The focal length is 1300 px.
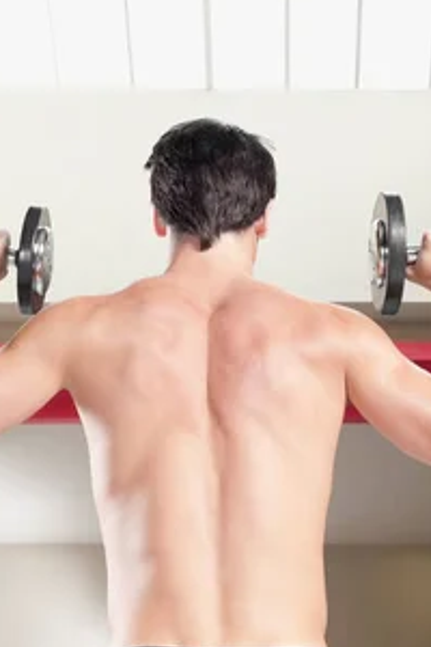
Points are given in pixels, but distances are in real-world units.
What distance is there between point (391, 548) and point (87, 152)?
869 centimetres

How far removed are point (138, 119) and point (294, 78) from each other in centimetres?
128

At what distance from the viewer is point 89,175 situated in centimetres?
955

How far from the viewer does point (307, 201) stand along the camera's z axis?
9.42 meters

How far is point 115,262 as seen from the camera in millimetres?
9257

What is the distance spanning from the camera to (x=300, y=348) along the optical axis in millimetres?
1779

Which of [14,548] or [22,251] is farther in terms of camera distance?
[14,548]

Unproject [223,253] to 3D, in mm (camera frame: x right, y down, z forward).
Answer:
(11, -104, 1915)

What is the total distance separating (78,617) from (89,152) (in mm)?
8202

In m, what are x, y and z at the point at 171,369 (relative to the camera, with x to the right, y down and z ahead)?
(-0.06, 0.06, 1.73)

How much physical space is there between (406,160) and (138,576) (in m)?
8.25

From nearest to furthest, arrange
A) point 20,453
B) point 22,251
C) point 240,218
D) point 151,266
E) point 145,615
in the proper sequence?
point 145,615 → point 240,218 → point 22,251 → point 151,266 → point 20,453

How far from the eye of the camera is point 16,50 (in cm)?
989

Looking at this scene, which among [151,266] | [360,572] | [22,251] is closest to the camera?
[22,251]

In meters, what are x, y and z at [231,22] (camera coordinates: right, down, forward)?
(0.12, -2.29, 9.80)

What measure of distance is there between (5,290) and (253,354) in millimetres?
7572

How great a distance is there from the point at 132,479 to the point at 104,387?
0.49 feet

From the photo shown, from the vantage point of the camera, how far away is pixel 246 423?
5.54 feet

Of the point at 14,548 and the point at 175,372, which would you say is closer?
the point at 175,372

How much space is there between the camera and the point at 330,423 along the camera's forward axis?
1769mm

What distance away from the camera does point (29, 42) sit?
9.86m

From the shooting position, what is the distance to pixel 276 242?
927 cm

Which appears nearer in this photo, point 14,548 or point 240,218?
point 240,218
